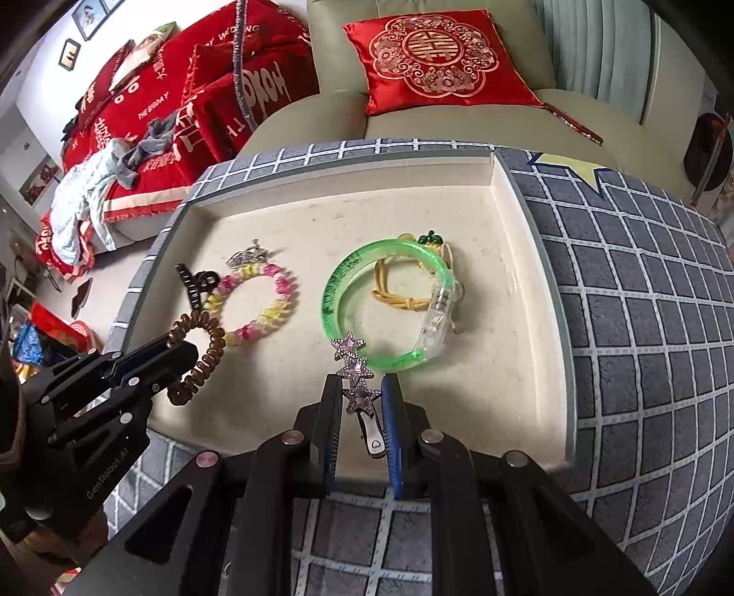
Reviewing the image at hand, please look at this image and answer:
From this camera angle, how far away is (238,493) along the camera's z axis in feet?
0.20

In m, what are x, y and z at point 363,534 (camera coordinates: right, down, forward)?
(0.002, 0.115, 0.114)

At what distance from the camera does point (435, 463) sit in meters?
0.07

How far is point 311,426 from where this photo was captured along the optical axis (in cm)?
8.2

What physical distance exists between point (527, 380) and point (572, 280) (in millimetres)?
81

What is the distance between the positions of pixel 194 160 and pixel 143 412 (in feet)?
2.56

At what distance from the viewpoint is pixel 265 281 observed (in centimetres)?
19.7

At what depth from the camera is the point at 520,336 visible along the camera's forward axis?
142 mm

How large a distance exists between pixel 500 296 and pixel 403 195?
11.2cm

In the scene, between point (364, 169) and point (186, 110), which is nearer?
point (364, 169)

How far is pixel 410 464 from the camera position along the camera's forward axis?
6.7cm

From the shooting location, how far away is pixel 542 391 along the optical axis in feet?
0.40

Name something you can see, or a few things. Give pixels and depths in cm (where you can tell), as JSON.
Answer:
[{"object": "yellow cord", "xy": [399, 294]}, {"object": "green bangle", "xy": [349, 294]}, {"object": "grey grid-patterned cloth", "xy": [642, 284]}, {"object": "star hair clip", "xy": [356, 372], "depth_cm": 12.8}, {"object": "small dark green ornament", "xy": [429, 239], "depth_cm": 16.5}, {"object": "red blanket", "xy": [152, 101]}]

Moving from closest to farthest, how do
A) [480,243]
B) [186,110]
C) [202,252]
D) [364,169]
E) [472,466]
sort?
[472,466] < [480,243] < [364,169] < [202,252] < [186,110]

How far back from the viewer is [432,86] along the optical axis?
1.486 feet

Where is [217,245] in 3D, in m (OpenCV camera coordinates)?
(-0.132, -0.063, 0.234)

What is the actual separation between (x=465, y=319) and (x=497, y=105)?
582 mm

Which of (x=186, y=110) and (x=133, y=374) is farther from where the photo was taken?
(x=186, y=110)
